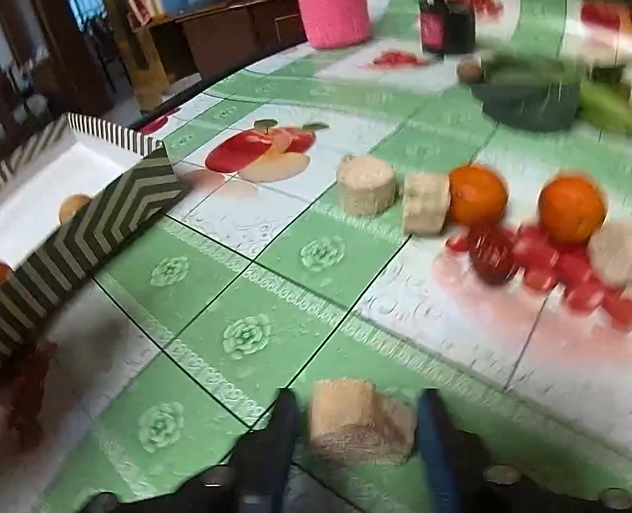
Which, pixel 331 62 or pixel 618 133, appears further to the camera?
pixel 331 62

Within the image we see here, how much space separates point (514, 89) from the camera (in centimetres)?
24.3

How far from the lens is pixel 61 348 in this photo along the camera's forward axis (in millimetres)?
175

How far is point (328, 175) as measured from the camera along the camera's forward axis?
0.227 metres

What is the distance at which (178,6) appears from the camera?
137.5 centimetres

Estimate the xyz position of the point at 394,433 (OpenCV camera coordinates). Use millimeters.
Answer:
(22, 51, 104)

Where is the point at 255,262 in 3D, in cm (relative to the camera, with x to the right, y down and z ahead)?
(-2.9, 0.3, 18.8)

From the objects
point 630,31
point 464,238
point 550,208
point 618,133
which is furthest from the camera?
point 630,31

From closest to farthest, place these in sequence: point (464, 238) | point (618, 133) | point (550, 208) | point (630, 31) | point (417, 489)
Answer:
point (417, 489) → point (550, 208) → point (464, 238) → point (618, 133) → point (630, 31)

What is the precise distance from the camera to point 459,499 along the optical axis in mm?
64

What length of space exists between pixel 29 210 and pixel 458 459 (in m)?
0.366

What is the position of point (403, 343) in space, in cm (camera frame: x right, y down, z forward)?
(3.2, 3.2, 14.1)

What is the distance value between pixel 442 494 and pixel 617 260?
0.401 feet

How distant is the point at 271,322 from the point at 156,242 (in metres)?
0.101

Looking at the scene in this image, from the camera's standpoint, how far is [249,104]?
0.335 meters

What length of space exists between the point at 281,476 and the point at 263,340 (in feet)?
0.258

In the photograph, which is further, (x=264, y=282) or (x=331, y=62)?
(x=331, y=62)

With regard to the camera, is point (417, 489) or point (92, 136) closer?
point (417, 489)

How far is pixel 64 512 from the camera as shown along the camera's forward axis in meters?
0.112

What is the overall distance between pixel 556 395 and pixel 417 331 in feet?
0.191

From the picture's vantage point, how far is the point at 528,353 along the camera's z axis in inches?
4.94

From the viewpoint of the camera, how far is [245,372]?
14.6cm

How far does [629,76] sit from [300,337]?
0.438 meters
